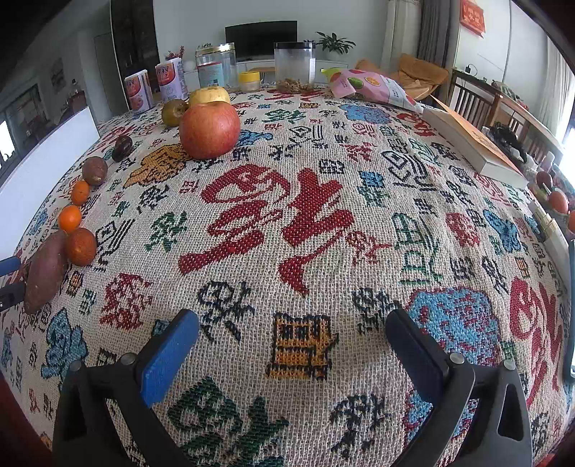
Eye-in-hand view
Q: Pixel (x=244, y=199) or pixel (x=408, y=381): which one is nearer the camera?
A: pixel (x=408, y=381)
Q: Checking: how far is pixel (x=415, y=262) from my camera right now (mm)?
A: 127
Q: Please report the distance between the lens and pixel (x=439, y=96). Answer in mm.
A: 1398
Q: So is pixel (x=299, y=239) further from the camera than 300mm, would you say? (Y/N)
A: N.
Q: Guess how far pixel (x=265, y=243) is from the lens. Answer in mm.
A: 139
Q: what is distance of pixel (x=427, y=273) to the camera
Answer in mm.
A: 122
